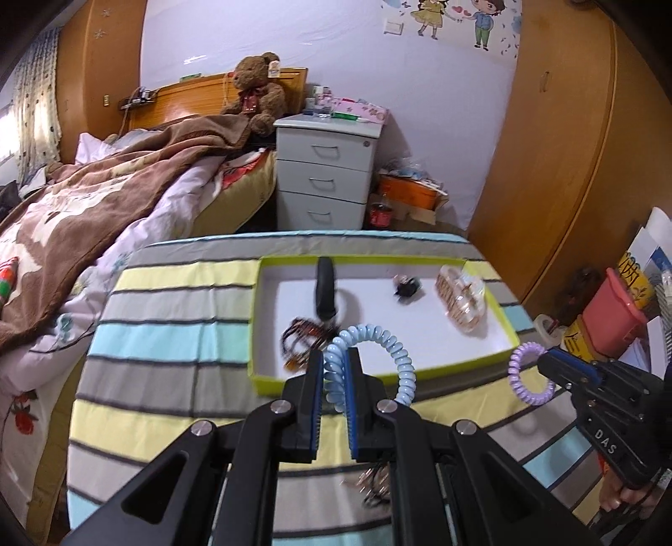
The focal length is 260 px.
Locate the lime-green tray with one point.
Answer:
(384, 374)

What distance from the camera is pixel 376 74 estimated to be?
0.965 m

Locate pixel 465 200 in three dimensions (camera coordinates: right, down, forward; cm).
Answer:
(77.1, -51.4, 129.6)

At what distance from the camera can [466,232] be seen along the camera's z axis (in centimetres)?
140.1

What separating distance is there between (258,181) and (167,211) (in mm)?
478

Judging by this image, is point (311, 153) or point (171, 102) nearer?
point (311, 153)

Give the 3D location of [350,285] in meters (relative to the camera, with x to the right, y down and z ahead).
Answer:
(0.022, -0.004, 0.311)

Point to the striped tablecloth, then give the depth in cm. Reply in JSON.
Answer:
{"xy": [176, 336], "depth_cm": 23.0}

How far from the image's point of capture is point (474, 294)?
276 millimetres

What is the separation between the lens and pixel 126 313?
238 mm

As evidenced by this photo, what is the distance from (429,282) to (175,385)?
1.065ft

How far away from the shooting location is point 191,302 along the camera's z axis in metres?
0.266

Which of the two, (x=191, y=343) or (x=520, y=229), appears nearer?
(x=191, y=343)

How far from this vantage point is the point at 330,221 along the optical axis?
109.3cm

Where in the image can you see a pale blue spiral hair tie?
[384, 342]

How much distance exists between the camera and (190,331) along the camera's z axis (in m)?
0.238

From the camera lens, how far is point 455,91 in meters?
0.922

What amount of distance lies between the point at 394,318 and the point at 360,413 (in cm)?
21.5

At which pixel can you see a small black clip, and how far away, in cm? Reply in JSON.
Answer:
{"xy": [406, 288], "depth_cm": 29.7}

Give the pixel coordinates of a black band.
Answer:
(326, 292)

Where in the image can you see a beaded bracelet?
(304, 334)

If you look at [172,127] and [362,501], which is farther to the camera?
[172,127]

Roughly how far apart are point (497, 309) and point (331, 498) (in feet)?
0.889
